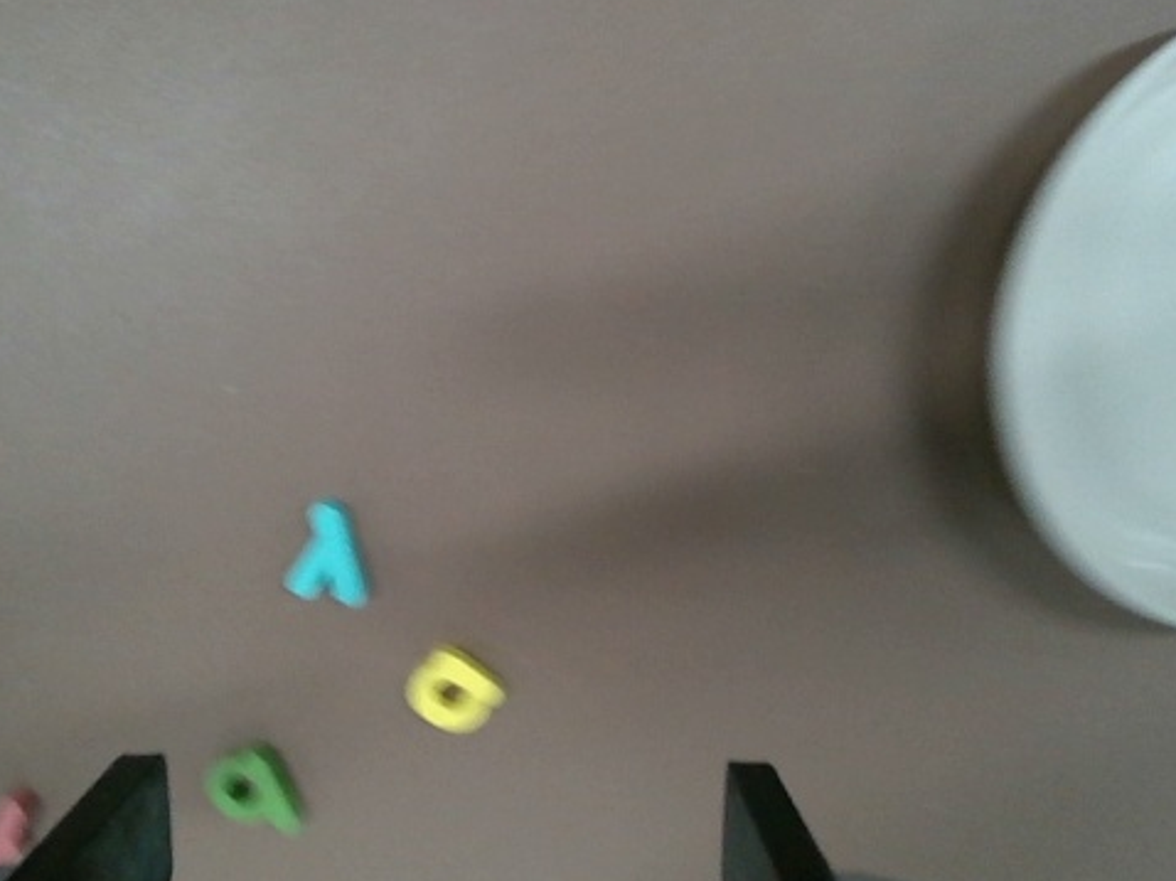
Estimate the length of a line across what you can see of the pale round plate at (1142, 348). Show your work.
Physical size ~ 16.5 cm
Edge pixels: (1144, 65), (1144, 611)
Apparent size = 611 - 65 = 546 px
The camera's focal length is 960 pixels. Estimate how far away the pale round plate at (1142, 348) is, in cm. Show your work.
Depth = focal length * physical size / apparent size = 960 * 16.5 / 546 = 29.0 cm
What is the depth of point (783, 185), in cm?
29.1
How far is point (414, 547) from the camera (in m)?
0.317
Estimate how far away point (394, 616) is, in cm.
32.3
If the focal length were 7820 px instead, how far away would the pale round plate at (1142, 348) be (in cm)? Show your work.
Depth = focal length * physical size / apparent size = 7820 * 16.5 / 546 = 236.3 cm
